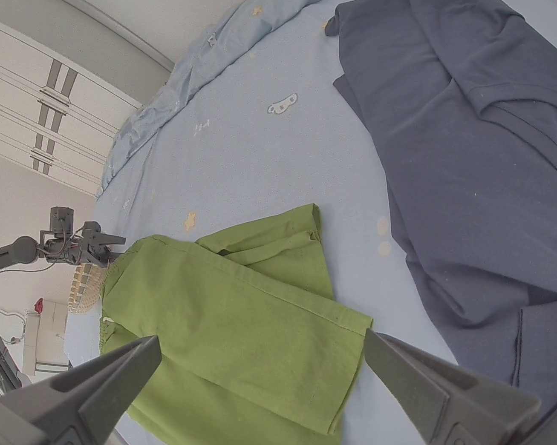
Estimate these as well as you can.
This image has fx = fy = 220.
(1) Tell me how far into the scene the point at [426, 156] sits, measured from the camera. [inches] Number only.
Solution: 6.3
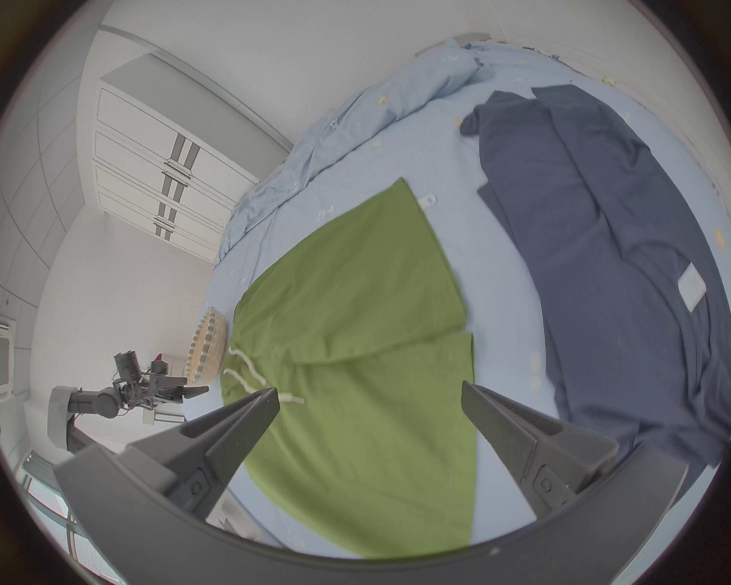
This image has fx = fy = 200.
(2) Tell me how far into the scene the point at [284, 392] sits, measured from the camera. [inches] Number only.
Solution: 10.4
